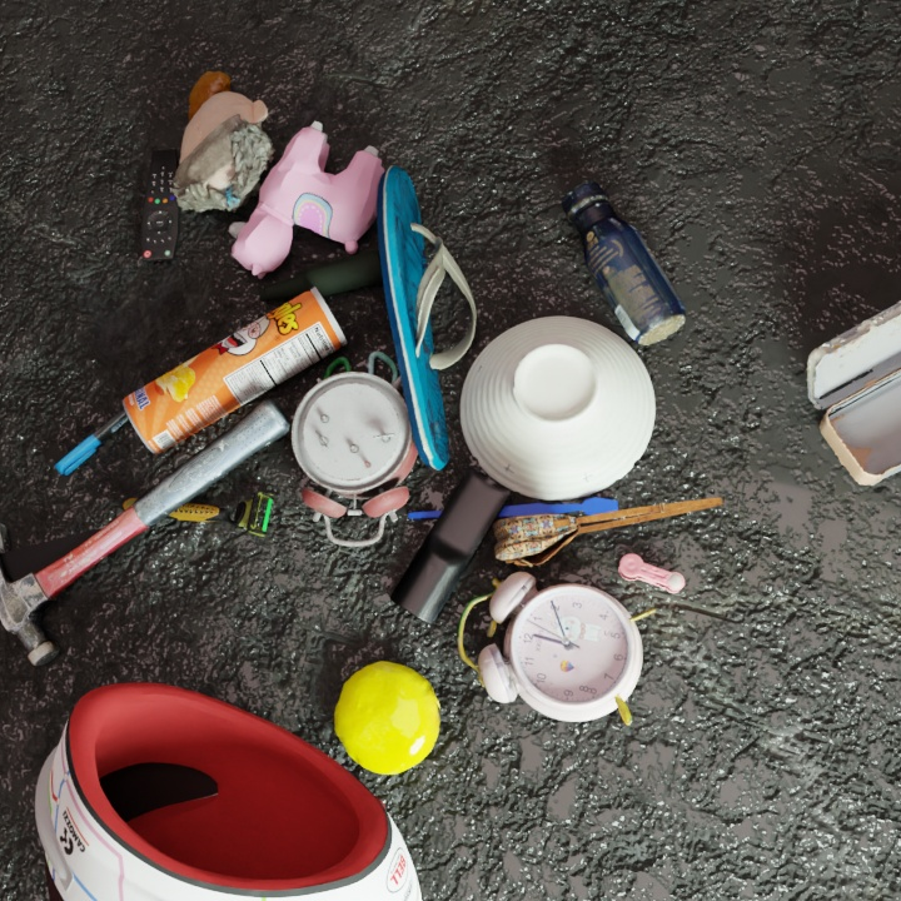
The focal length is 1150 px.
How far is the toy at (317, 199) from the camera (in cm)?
111.6
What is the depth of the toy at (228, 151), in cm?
115.3
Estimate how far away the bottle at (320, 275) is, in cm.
111.3
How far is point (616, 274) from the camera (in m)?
1.025
